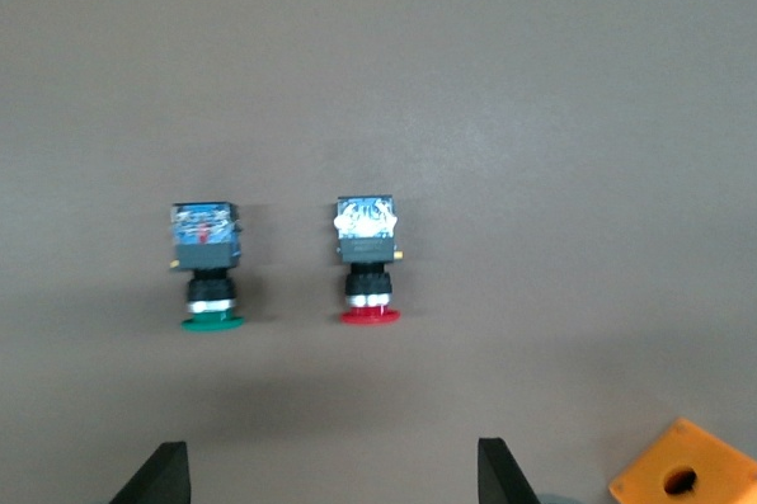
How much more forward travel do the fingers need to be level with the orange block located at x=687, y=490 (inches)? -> Around 4.6 in
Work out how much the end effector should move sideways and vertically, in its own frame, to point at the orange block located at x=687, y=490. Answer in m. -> Right 0.205 m; down 0.087 m
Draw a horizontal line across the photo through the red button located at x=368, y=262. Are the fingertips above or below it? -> Below
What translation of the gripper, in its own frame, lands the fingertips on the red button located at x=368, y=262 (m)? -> Right 0.014 m; up 0.049 m; forward 0.138 m
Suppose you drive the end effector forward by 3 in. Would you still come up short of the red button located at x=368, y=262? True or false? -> True
